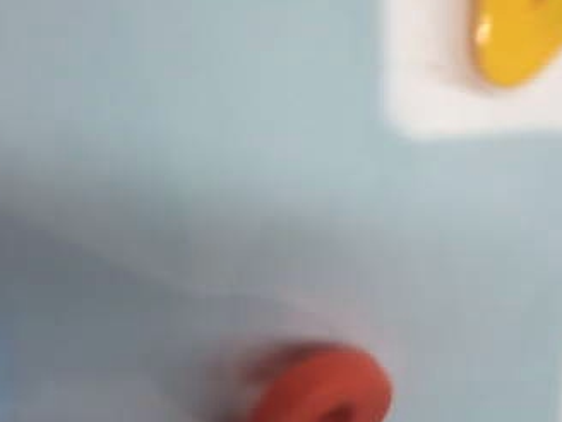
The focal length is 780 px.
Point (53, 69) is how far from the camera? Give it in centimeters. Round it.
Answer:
approximately 11 cm
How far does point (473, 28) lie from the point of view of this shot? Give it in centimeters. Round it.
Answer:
approximately 10 cm
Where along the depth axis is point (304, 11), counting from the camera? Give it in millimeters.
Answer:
approximately 104 mm
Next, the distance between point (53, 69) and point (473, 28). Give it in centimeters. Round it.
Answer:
approximately 5 cm
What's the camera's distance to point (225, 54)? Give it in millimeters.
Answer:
approximately 106 mm
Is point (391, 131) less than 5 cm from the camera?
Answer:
nope
